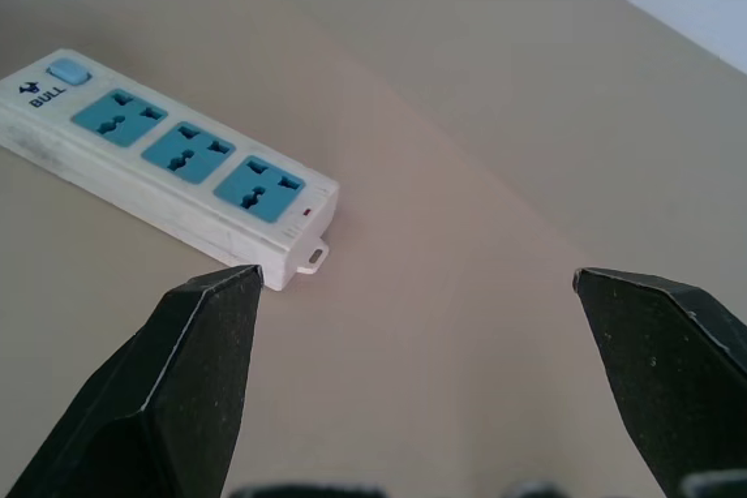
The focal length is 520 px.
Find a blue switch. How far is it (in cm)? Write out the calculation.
Pixel: (63, 68)
Edges: (52, 62), (87, 80)
Span in the image = sqrt((87 - 52)**2 + (80 - 62)**2) = 39 px
Actual span ~ 2.1 cm
Depth = focal length * actual span / span in the image = 520 * 2.1 / 39 = 28.0 cm
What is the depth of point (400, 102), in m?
0.399
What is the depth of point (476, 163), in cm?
38.0
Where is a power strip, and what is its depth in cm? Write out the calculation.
Pixel: (184, 172)
Edges: (4, 78), (327, 247)
Span in the image = sqrt((327 - 4)**2 + (247 - 78)**2) = 365 px
Actual span ~ 18.6 cm
Depth = focal length * actual span / span in the image = 520 * 18.6 / 365 = 26.5 cm
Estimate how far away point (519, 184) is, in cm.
37.7
